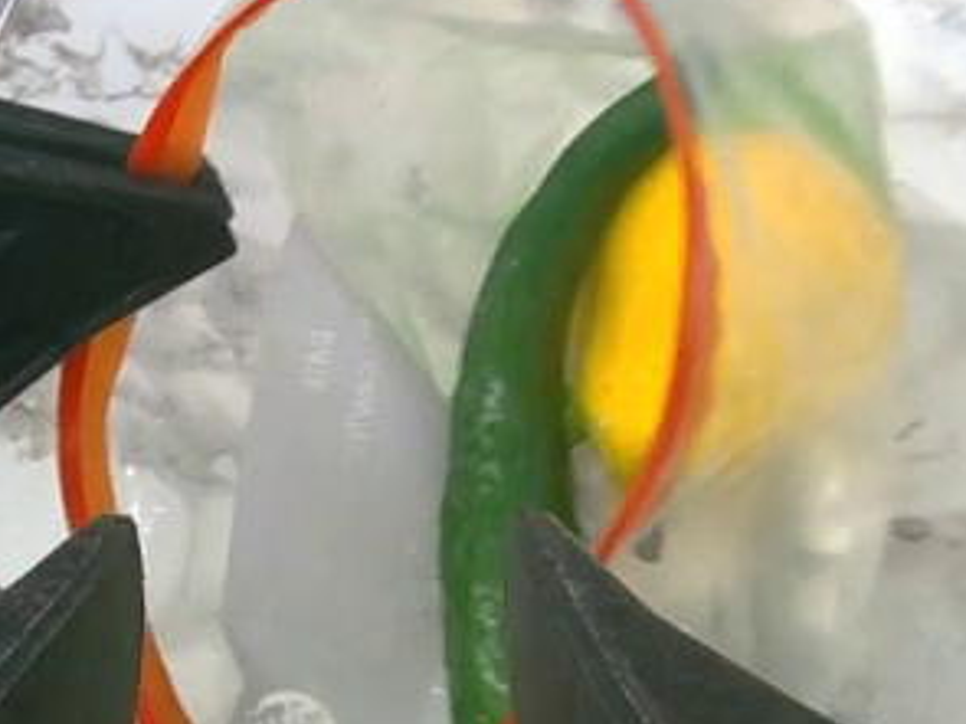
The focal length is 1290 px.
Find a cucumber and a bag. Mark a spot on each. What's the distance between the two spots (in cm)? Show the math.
Cucumber: pixel (512, 411), depth ≈ 24.5 cm
Bag: pixel (519, 306), depth ≈ 25.4 cm
Gap in the image plane ≈ 2.0 cm
Depth gap = 25.4 - 24.5 = 0.9 cm
Distance = sqrt(gap in the image plane^2 + depth gap^2) = sqrt(2.0^2 + 0.9^2) = 2.2 cm
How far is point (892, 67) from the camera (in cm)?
39.8
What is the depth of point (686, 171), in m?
0.240
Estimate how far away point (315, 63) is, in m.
0.508
